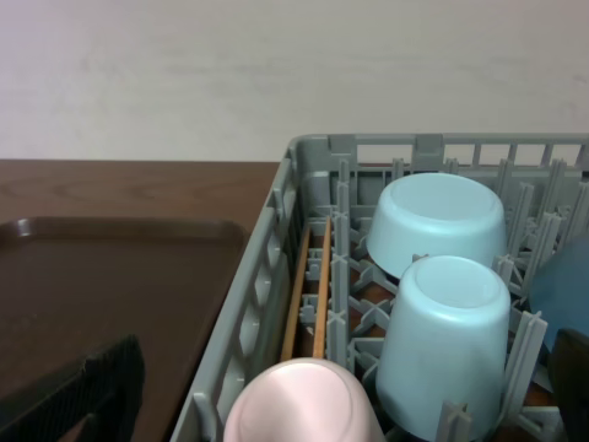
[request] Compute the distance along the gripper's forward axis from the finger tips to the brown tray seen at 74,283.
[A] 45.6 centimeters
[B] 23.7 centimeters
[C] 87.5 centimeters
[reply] B
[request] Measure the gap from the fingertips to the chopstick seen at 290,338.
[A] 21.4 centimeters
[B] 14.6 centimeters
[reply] A
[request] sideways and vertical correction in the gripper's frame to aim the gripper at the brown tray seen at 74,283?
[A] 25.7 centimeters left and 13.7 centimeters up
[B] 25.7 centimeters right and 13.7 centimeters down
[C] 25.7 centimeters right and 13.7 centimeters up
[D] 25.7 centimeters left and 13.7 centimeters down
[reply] D
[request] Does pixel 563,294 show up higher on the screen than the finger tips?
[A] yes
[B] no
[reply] A
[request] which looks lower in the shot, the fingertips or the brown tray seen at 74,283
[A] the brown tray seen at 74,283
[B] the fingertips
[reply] B
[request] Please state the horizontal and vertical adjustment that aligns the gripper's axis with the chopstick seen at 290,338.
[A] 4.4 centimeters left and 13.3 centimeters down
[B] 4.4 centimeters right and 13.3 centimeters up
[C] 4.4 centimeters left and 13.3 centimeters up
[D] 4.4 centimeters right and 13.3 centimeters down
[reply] A
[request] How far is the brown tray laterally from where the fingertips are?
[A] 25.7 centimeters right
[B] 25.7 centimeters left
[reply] B
